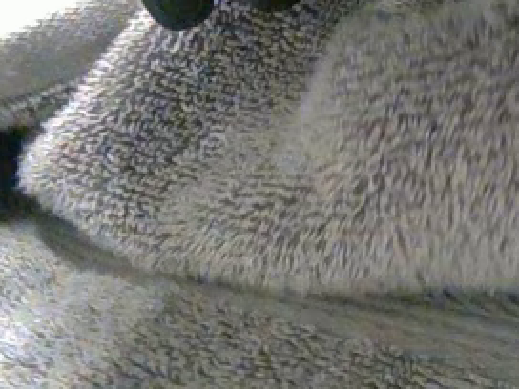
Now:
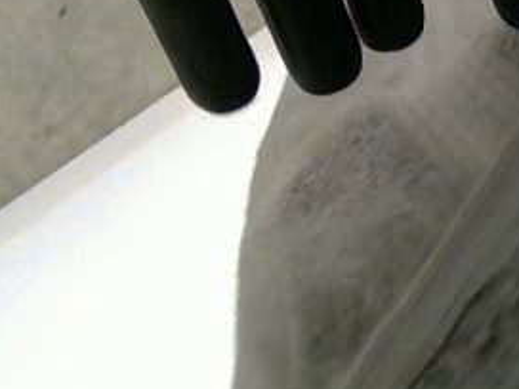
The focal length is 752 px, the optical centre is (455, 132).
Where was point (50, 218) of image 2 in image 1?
out of view
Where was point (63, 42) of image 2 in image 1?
out of view
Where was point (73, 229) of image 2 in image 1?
out of view
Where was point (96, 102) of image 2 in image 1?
out of view
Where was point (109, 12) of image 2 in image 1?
out of view
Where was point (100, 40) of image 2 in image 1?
out of view
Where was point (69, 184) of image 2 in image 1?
out of view
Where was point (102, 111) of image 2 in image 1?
out of view
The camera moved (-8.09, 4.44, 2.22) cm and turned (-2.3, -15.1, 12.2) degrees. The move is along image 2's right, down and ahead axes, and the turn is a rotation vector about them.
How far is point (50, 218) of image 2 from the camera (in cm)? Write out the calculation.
Same point in image 1: out of view, so can't triangulate
Depth ≈ 54.3 cm
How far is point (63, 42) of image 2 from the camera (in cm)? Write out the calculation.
Same point in image 1: out of view, so can't triangulate
Depth ≈ 60.0 cm
